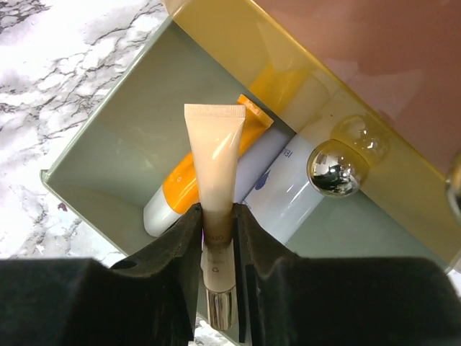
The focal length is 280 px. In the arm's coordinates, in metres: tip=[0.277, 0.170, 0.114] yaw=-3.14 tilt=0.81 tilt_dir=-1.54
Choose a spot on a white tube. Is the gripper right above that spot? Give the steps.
White tube: at (282, 198)
Going straight down, the gripper lands at: (221, 212)
Gap right in the picture: about 0.038 m
Gap up in the picture: about 0.000 m
Picture right, in the arm's axes = (cos(yaw), sin(yaw)) = (cos(-3.14), sin(-3.14)) = (-1.000, -0.002)
Picture up, in the arm's axes = (-sin(yaw), cos(yaw)) = (0.002, -1.000)
Move = gap right * picture right + gap up * picture up = 0.038 * (-1.000, -0.002) + 0.000 * (0.002, -1.000) = (-0.038, 0.000) m
New position = tip + move = (0.277, 0.170) + (-0.038, 0.000) = (0.239, 0.170) m
Length of the move = sqrt((-0.038)^2 + 0.000^2) = 0.038 m
Lined up (within 0.02 m)? 0.038 >= 0.02, so no
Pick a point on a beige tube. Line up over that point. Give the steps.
Beige tube: at (215, 125)
Going straight down, the gripper lands at: (221, 212)
Gap right in the picture: about 0.000 m
Gap up in the picture: about 0.041 m
Picture right, in the arm's axes = (cos(yaw), sin(yaw)) = (cos(-3.14), sin(-3.14)) = (-1.000, -0.002)
Picture up, in the arm's axes = (-sin(yaw), cos(yaw)) = (0.002, -1.000)
Move = gap right * picture right + gap up * picture up = 0.000 * (-1.000, -0.002) + 0.041 * (0.002, -1.000) = (0.000, -0.041) m
New position = tip + move = (0.277, 0.170) + (0.000, -0.041) = (0.277, 0.129) m
Length of the move = sqrt(0.000^2 + (-0.041)^2) = 0.041 m
Lined up to begin with (within 0.02 m)? 0.041 >= 0.02, so no
